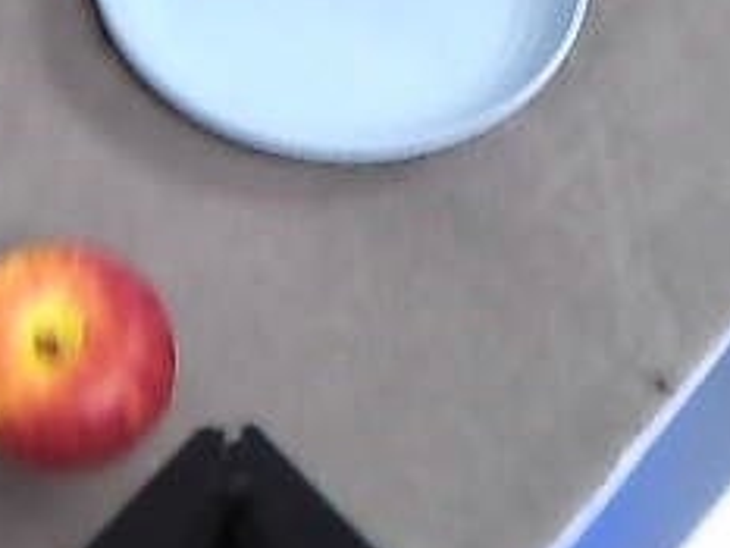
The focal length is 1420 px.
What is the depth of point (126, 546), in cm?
10.5
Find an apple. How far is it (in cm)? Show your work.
Location: (61, 342)
Opposite edges: (61, 242), (61, 465)
Span in the image = 465 - 242 = 223 px
Actual span ≈ 7.3 cm
Distance = focal length * actual span / span in the image = 1420 * 7.3 / 223 = 46.5 cm
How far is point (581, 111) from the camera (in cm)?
56.2
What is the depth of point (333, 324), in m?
0.52
